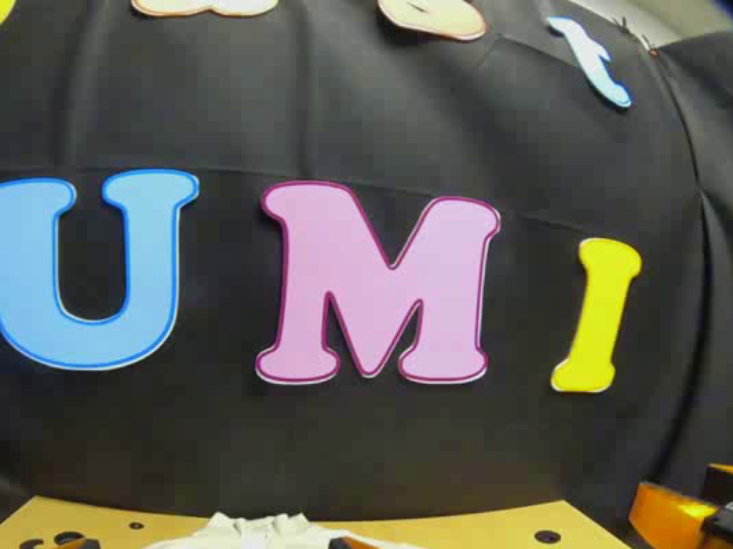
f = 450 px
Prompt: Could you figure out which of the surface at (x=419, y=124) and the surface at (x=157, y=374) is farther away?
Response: surface at (x=419, y=124)

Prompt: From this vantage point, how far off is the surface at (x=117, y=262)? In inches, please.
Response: 21.2

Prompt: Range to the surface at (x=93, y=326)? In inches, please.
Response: 20.6

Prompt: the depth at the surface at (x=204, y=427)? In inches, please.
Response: 23.1

